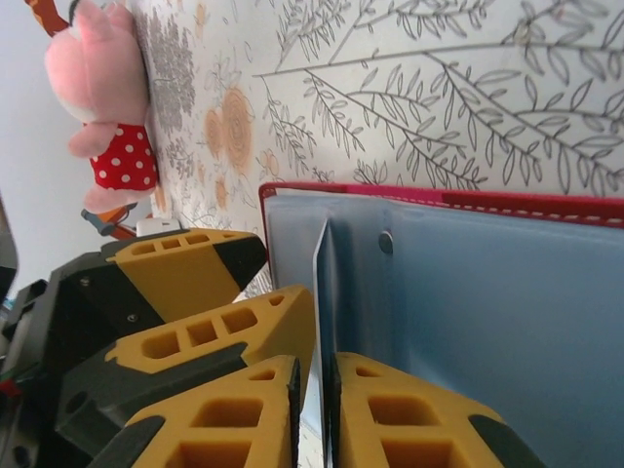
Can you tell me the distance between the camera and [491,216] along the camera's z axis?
0.080 m

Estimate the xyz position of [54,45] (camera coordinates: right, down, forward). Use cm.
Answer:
(-24.0, -17.4, 35.3)

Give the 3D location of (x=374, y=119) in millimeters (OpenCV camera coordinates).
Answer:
(18, -33, 112)

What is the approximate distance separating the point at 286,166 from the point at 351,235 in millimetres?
61

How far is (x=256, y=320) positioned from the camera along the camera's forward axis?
121 millimetres

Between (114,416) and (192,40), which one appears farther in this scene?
(192,40)

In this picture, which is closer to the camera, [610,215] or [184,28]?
[610,215]

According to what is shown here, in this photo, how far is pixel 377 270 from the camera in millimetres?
111

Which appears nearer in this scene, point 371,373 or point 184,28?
point 371,373

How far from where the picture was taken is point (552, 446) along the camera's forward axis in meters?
0.078

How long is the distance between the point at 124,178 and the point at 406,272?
1.265 ft

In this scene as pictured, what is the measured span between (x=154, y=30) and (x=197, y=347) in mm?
327

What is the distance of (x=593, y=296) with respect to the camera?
0.065 meters

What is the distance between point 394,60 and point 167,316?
5.62 inches

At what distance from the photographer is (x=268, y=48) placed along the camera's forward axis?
16.0cm

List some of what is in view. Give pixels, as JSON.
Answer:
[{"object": "card", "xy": [321, 283]}]

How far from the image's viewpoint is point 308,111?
5.61 inches

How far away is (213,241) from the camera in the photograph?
0.174m
